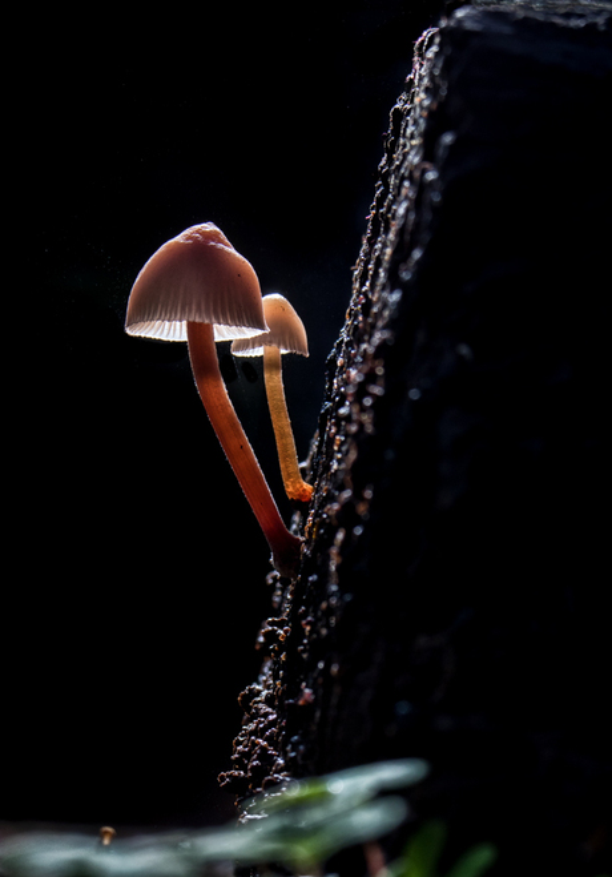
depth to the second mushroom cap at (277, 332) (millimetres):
128
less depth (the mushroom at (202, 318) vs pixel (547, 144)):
pixel (547, 144)
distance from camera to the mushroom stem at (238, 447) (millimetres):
106
